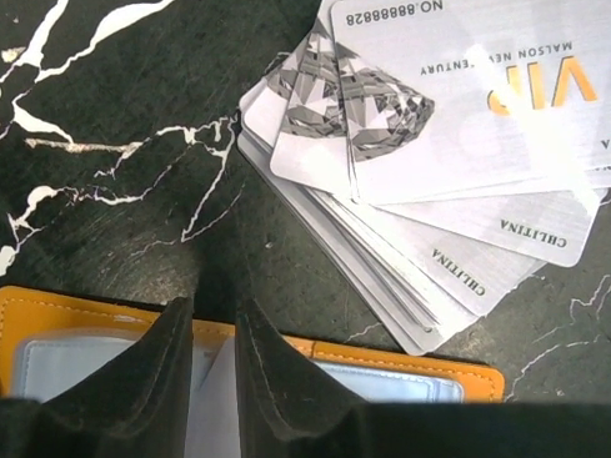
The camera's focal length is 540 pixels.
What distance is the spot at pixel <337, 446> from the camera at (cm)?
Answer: The camera is 3.8 centimeters from the spot at pixel <337, 446>.
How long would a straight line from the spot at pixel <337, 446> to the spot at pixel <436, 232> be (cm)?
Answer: Approximately 12.0 centimeters.
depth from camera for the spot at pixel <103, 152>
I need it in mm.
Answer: 162 millimeters.
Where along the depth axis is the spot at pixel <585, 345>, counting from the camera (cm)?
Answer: 17.7 centimeters or so.
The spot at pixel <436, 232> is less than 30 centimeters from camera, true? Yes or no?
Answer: Yes
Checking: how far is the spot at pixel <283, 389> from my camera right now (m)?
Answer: Looks like 0.083 meters.
